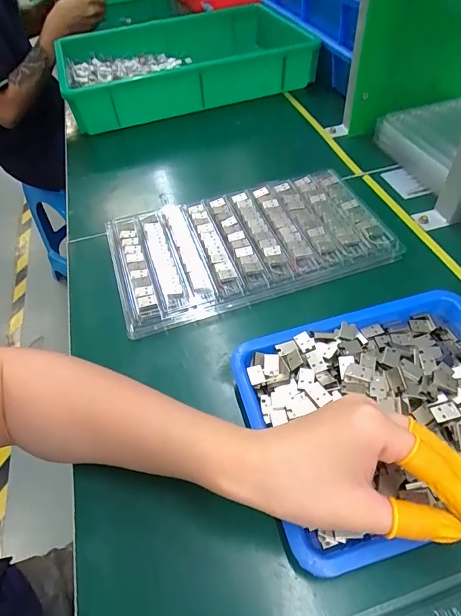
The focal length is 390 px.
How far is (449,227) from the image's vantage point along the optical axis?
0.442 meters

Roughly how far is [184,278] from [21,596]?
34.1 centimetres

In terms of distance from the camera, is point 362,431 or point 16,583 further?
point 16,583

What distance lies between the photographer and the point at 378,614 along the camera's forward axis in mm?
233

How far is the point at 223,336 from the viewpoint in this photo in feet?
1.217

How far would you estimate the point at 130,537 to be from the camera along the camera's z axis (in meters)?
0.275

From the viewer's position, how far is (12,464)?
1055mm

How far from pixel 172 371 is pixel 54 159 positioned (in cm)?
86.7

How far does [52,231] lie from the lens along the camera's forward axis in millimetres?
1426

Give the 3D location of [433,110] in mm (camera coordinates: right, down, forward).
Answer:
(282, -273, 540)

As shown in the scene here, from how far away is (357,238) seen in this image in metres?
0.420

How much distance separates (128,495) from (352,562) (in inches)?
6.29

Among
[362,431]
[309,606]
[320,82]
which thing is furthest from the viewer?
[320,82]

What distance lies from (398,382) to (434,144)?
16.45 inches

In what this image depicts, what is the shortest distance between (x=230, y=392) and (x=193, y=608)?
148 millimetres

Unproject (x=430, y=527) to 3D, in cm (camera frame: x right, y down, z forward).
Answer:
(10.3, 11.3, 20.1)

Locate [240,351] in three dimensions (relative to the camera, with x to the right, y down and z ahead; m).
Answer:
(0.009, 0.037, 0.327)

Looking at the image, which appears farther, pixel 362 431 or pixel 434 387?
pixel 434 387

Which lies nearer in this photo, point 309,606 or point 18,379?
point 309,606

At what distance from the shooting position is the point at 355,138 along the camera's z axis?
23.25 inches

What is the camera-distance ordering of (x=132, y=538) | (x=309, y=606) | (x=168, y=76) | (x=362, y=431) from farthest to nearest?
1. (x=168, y=76)
2. (x=132, y=538)
3. (x=309, y=606)
4. (x=362, y=431)

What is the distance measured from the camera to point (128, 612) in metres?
0.247

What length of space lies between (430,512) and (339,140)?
20.98 inches
